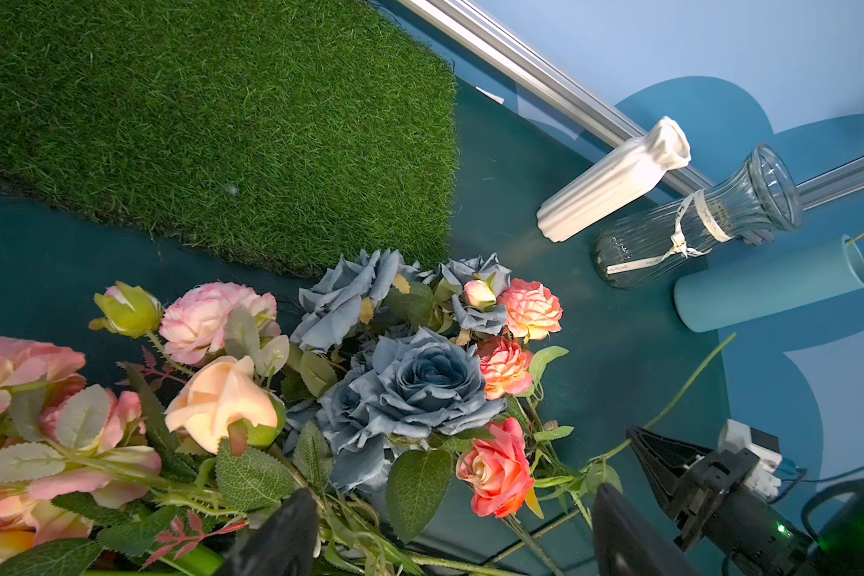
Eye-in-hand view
With the white ribbon at 679,245 as the reference, is the green stem at 156,342 to its left or right in the image?
(A) right
(B) left
Answer:
(B) left
Looking at the white ribbon at 679,245, would the green stem at 156,342 have to come closer to the camera or go farther from it to end up there?
(A) farther
(B) closer
Answer:
(A) farther
Within the camera frame, is the white ribbon at 679,245 situated up or down from the green stem at 156,342?
(A) down
(B) up
Answer:
(B) up
